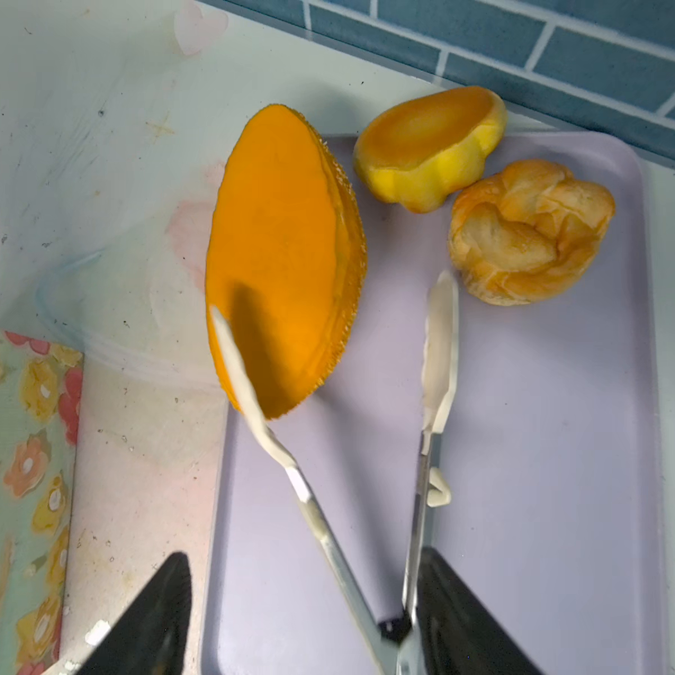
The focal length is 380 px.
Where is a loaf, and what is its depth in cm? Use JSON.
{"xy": [274, 246], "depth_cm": 22.3}
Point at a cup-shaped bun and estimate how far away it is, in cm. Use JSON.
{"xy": [430, 146], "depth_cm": 22.2}
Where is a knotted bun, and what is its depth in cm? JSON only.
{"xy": [530, 227], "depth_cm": 22.1}
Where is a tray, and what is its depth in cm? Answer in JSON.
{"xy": [536, 468], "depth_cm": 24.4}
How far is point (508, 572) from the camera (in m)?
0.237
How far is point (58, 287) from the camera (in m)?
0.309
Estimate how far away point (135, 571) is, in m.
0.271
